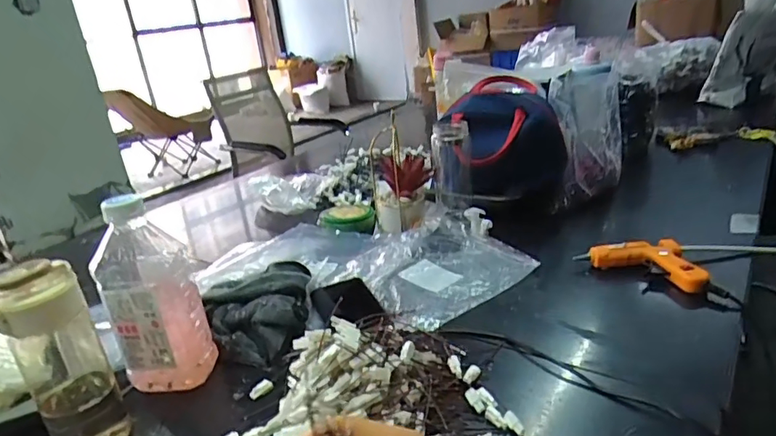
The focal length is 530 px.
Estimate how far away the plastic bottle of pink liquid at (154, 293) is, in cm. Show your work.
Edges: (116, 196), (187, 389)
Physical size ≈ 22.6 cm
Size in pixels = sqrt((187 - 116)^2 + (389 - 196)^2) = 206 px
Distance from the camera = focal length * physical size / size in pixels = 530 * 22.6 / 206 = 58.1 cm
